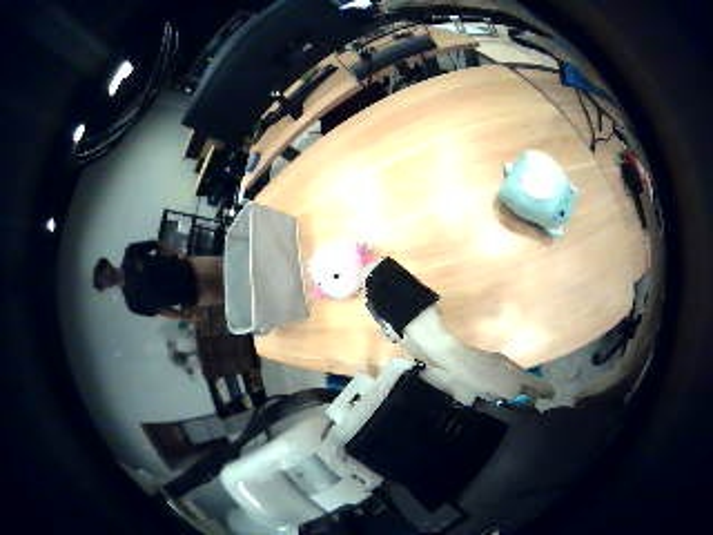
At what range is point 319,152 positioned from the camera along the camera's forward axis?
1.672 ft

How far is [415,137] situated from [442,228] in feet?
0.782

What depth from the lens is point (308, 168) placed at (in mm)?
531

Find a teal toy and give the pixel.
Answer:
[535, 192]

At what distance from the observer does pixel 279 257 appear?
426 mm

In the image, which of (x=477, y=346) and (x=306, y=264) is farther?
(x=306, y=264)

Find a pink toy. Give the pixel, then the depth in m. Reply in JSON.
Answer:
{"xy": [335, 270], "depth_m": 0.304}

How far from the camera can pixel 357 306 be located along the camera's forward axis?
0.370 metres

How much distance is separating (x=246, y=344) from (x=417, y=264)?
254.1cm

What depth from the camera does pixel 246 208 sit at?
0.431 m

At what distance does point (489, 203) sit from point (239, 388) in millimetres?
2972

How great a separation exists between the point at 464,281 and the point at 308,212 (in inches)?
17.80

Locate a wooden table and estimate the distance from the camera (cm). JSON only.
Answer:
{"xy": [446, 190], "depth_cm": 28.2}

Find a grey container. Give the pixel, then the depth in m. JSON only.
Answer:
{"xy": [266, 268], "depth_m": 0.379}

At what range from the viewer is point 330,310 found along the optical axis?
0.412m

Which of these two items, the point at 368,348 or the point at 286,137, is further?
the point at 286,137

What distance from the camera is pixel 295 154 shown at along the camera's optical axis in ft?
3.259

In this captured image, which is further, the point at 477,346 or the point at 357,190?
the point at 357,190

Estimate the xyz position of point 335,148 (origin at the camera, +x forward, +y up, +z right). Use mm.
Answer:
(468, 368, -64)

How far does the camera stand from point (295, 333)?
1.576ft

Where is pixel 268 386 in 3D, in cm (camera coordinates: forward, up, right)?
(185.2, -175.3, -122.8)
